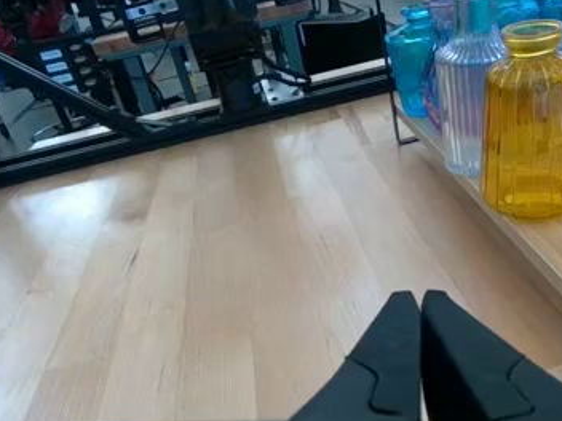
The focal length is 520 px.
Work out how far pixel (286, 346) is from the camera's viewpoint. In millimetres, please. ~330 millimetres
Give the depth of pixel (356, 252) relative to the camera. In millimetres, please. ~402 millimetres
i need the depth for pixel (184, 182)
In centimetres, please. ~61.4 centimetres
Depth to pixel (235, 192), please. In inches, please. ~22.0 inches
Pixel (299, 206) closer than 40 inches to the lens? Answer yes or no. Yes
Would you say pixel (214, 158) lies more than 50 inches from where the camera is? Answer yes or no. No
